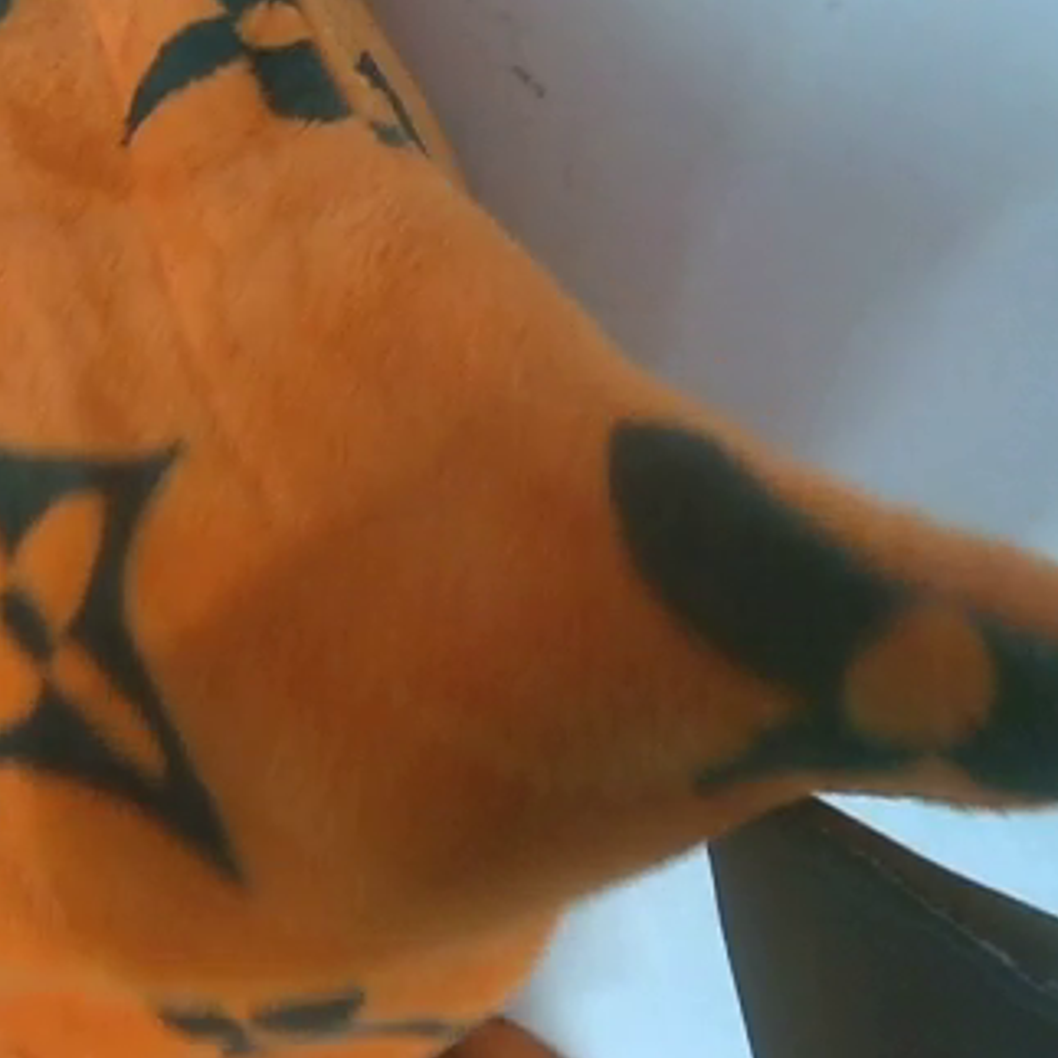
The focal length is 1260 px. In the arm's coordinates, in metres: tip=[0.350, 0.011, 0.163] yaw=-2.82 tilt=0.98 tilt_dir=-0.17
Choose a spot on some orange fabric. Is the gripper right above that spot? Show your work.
Orange fabric: pixel (90, 414)
Spot straight below the gripper: (338, 791)
Error right in the image ≈ -0.046 m
Error up in the image ≈ 0.035 m
Image right, in the arm's axes = (cos(yaw), sin(yaw)) = (cos(-2.82), sin(-2.82)) = (-0.949, -0.316)
Image up, in the arm's axes = (-sin(yaw), cos(yaw)) = (0.316, -0.949)
Move = error right * image right + error up * image up = -0.046 * (-0.949, -0.316) + 0.035 * (0.316, -0.949) = (0.055, -0.019) m
Target = tip + move = (0.350, 0.011) + (0.055, -0.019) = (0.405, -0.008) m
Length of the move = sqrt(0.055^2 + (-0.019)^2) = 0.058 m
Lined up (within 0.02 m)? 0.058 >= 0.02, so no
